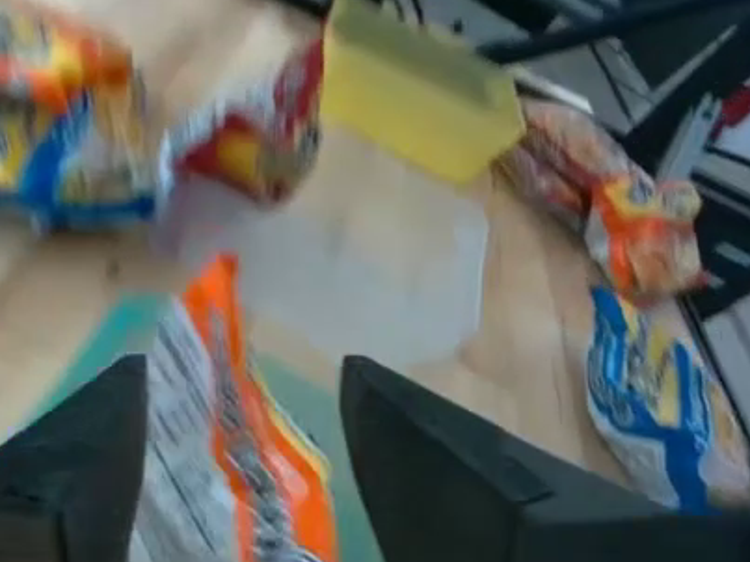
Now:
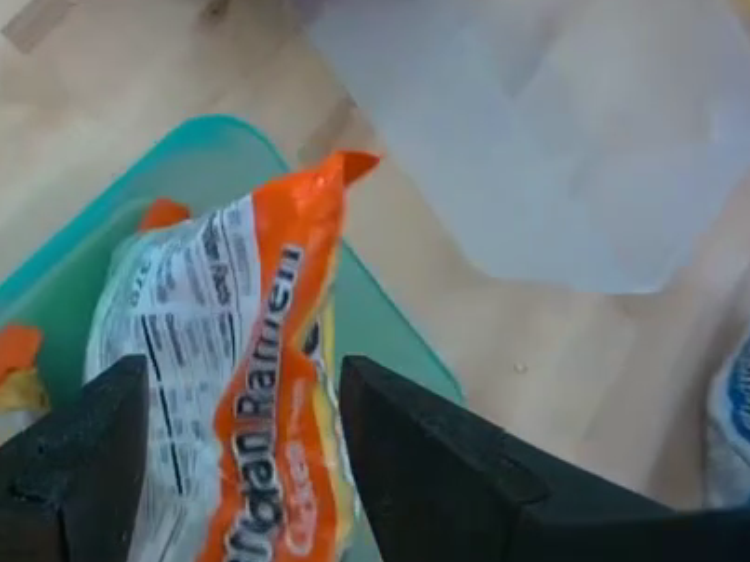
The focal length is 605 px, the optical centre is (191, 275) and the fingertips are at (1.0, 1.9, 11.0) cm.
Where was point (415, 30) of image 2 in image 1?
[250, 246]
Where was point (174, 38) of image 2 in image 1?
[90, 292]
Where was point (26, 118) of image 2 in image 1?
[0, 360]
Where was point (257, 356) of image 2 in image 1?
[222, 397]
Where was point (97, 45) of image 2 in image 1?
[39, 307]
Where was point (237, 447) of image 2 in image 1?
[236, 462]
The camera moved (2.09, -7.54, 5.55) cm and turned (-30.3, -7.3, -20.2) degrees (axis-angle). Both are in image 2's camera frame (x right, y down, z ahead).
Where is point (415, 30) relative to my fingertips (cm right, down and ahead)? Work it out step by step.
In image 1: (250, 246)
Lens distortion: small
Without the rotation = (250, 246) rotated by (30.3, 7.3, 20.2) degrees = (420, -71)
Shift in y = -71 − 30 = -101 px
Pixels from centre = -71 − 275 = -346 px
Depth = (focal length × move down − pixels from centre × move ahead) / shift = (605 × (-7.54) − (-346) × 5.55) / (-101) = (-4561.7 − (-1920.3)) / (-101) = -2641.4 / (-101) = 26.2 cm
Right of the camera ≈ 9.8 cm
Down from the camera ≈ -10.7 cm
From the fingertips = (right, down, depth) − fingertips = (9.8, -10.7, 26.2) − (1.0, 1.9, 11.0) = (8.8, -12.6, 15.2) cm
Between the fingers? no
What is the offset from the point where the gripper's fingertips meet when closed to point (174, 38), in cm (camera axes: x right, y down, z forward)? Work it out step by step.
In image 1: (90, 292)
Lens distortion: small
Without the rotation = (90, 292) rotated by (30.3, 7.3, 20.2) degrees = (222, -76)
Shift in y = -76 − 38 = -114 px
Pixels from centre = -76 − 275 = -351 px
Depth = (focal length × move down − pixels from centre × move ahead) / shift = (605 × (-7.54) − (-351) × 5.55) / (-114) = (-4561.7 − (-1948.05)) / (-114) = -2613.65 / (-114) = 22.9 cm
Right of the camera = (x − centre x) × depth / focal length = (174 − 191) × 22.9 / 605 = -0.6 cm
Down from the camera = (y − centre y) × depth / focal length = (38 − 275) × 22.9 / 605 = -9.0 cm
From the fingertips = (right, down, depth) − fingertips = (-0.6, -9.0, 22.9) − (1.0, 1.9, 11.0) = (-1.6, -10.9, 11.9) cm
Between the fingers? no
